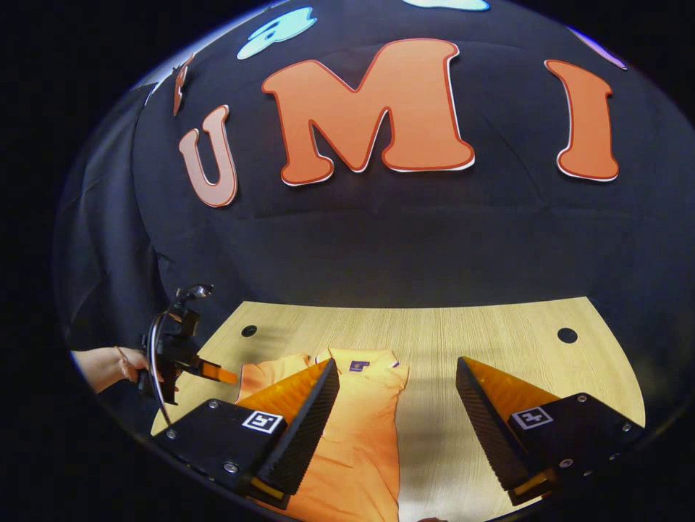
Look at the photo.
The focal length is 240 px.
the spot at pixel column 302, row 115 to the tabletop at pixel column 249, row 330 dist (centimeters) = 62.4
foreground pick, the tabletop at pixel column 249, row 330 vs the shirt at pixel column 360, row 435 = shirt
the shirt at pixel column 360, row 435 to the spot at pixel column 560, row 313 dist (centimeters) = 55.2
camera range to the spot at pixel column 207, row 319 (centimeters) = 68.6
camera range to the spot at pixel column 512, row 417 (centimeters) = 5.2
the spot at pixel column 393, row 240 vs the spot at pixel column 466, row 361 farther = spot at pixel column 393, row 240
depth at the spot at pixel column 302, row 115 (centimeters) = 33.1
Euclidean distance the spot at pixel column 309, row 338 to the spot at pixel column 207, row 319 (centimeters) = 41.9
